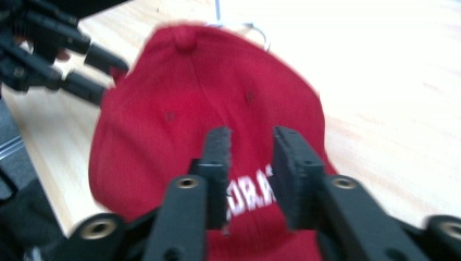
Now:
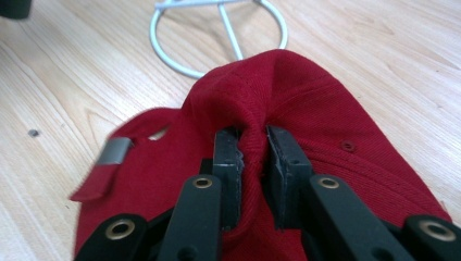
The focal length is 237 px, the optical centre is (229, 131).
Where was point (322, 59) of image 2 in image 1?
[295, 53]
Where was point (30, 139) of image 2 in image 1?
hidden
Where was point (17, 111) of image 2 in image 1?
hidden
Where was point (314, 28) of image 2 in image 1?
[291, 36]
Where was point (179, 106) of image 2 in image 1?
hidden
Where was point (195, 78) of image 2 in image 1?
hidden
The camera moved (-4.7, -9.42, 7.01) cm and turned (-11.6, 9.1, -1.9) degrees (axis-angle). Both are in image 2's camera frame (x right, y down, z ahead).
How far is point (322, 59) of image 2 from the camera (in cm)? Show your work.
Match in image 1: (295, 53)
Lens distortion: small
With the camera's turn undone = (295, 53) rotated by (11.6, -9.1, 1.9) degrees = (263, 1)
Parallax in x = 263 - 322 = -59 px
Pixels from centre = 263 - 229 = 34 px
Depth = (focal length * move right - pixels from centre * move ahead) / parallax = (237 * (-4.7) - 34 * 7.01) / (-59) = (-1113.9 - 238.34) / (-59) = -1352.24 / (-59) = 22.9 cm
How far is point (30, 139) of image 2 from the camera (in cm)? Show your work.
Match in image 1: hidden, so can't triangulate
Depth: about 16.9 cm
